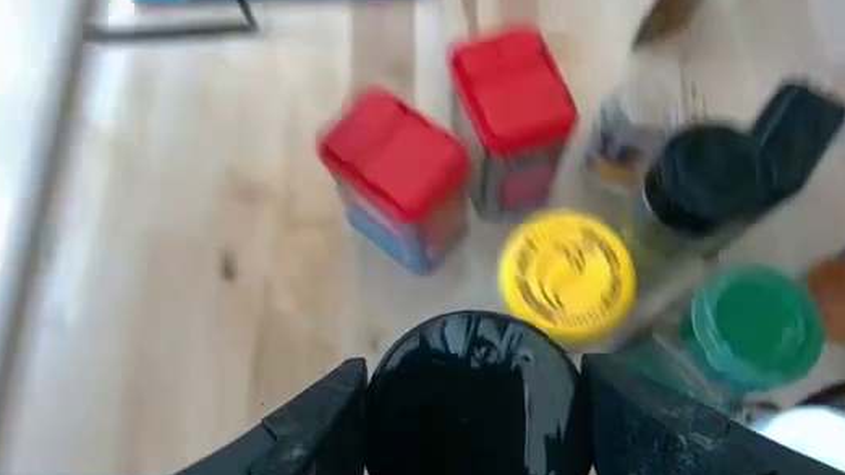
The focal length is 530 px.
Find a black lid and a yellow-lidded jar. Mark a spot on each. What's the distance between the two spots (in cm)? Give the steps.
Black lid: pixel (708, 171), depth ≈ 20.5 cm
Yellow-lidded jar: pixel (565, 265), depth ≈ 19.2 cm
Gap in the image plane ≈ 7.1 cm
Depth gap = 20.5 − 19.2 = 1.3 cm
Straight-line distance = √(gap in the image plane² + depth gap²) = √(7.1² + 1.3²) = 7.2 cm
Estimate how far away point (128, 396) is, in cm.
29.8
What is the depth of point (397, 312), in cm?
30.4
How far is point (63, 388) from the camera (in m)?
0.301
